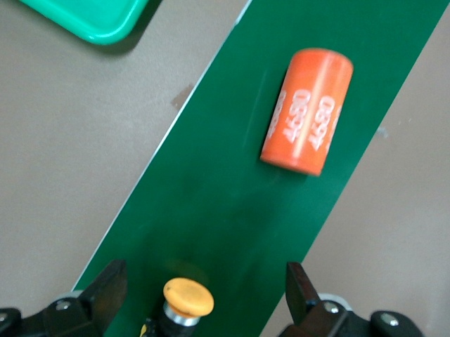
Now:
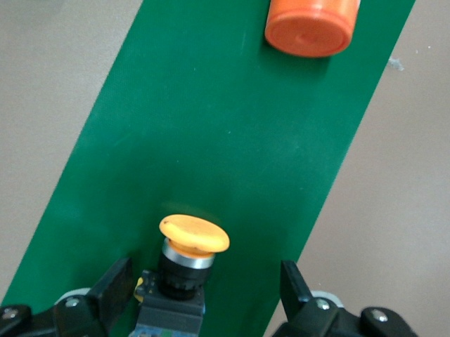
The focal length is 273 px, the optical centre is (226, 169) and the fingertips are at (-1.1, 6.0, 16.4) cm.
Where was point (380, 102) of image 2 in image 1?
[366, 162]
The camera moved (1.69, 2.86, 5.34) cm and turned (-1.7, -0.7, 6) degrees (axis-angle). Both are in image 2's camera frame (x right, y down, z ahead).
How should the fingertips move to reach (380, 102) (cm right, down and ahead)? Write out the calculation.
Match in image 1: (366, 162)
Lens distortion: small
With the camera's turn undone = (366, 162) rotated by (1.7, 0.7, -6) degrees = (369, 139)
Parallax in y = 139 − 102 = 37 px
Pixels from centre = 139 − 169 = -30 px
Depth = (focal length × move down − pixels from centre × move ahead) / parallax = (273 × 2.86 − (-30) × 5.34) / 37 = (780.78 − (-160.2)) / 37 = 940.98 / 37 = 25.4 cm
Right of the camera = (x − centre x) × depth / focal length = (380 − 226) × 25.4 / 273 = 14.3 cm
Down from the camera = (y − centre y) × depth / focal length = (102 − 169) × 25.4 / 273 = -6.2 cm
From the fingertips = (right, down, depth) − fingertips = (14.3, -6.2, 25.4) − (-1.1, 6.0, 16.4) = (15.4, -12.2, 9.0) cm
If I closed now, would that point be between the fingertips? no
